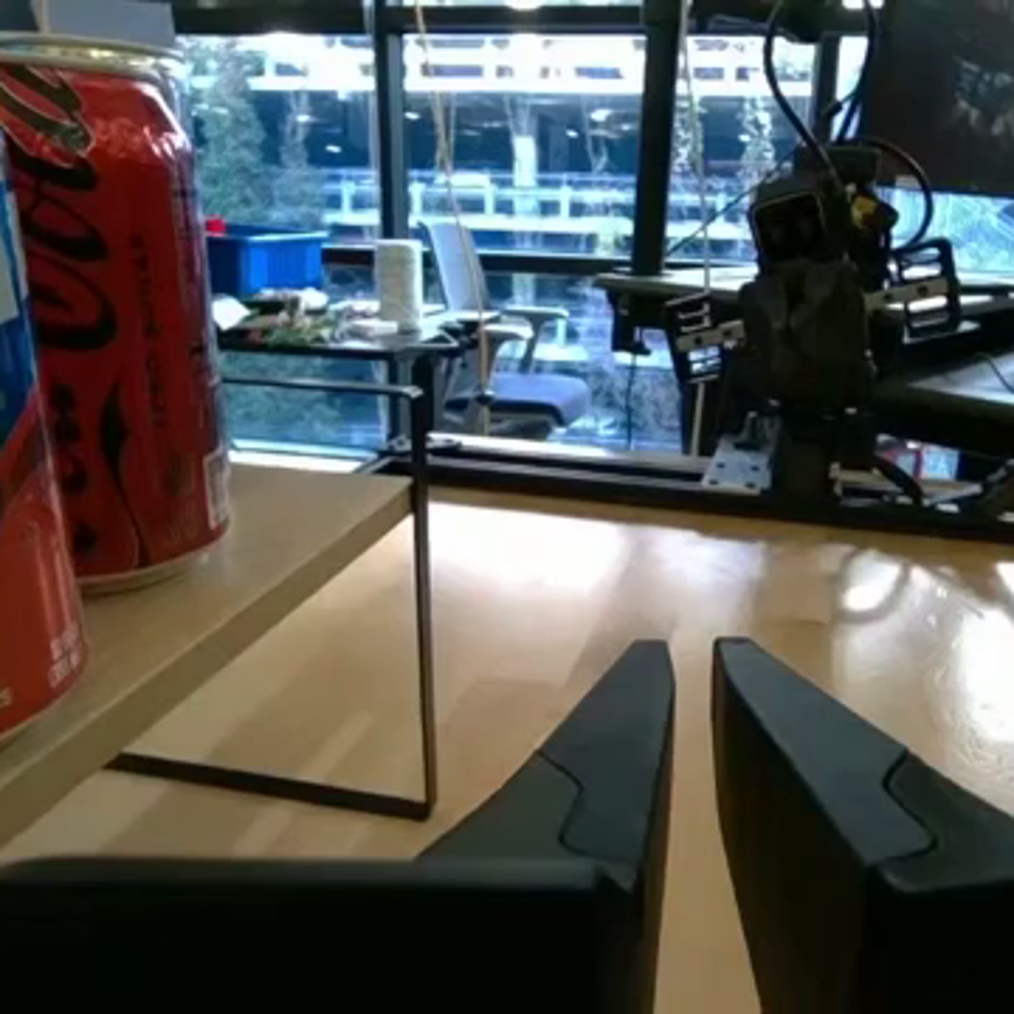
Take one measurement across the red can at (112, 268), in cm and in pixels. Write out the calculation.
Real span ≈ 11.7 cm
Endpoints: (64, 58), (182, 566)
Span in pixels = √((182 - 64)² + (566 - 58)²) = 522 px
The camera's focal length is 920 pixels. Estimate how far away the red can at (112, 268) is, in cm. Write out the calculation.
Depth = focal length · real span / span in pixels = 920 · 11.7 / 522 = 20.6 cm
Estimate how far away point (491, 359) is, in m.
3.187
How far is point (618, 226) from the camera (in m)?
3.262
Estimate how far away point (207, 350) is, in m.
0.234
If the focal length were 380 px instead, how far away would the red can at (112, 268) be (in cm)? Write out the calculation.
Depth = focal length · real span / span in pixels = 380 · 11.7 / 522 = 8.5 cm
